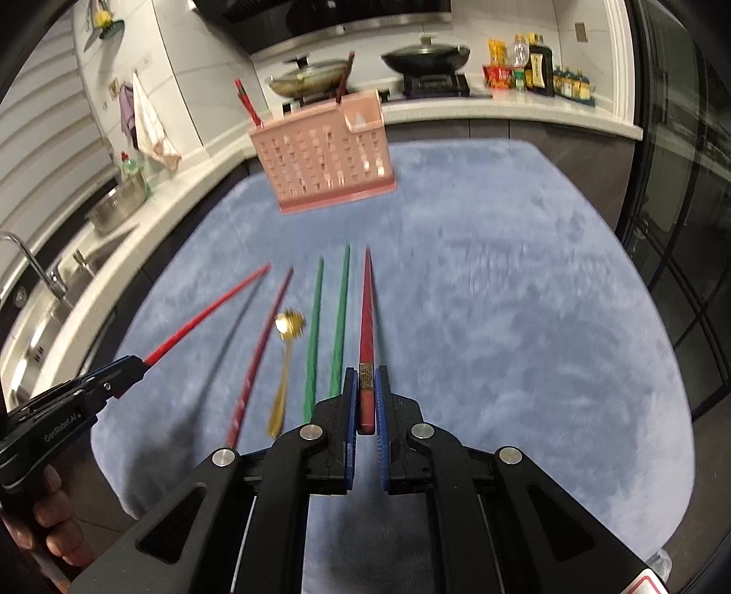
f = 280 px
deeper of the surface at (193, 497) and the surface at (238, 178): The surface at (238, 178).
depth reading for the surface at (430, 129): 657 millimeters.
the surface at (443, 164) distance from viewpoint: 425 millimeters.
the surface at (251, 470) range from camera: 61 millimeters.
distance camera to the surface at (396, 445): 71 millimeters.
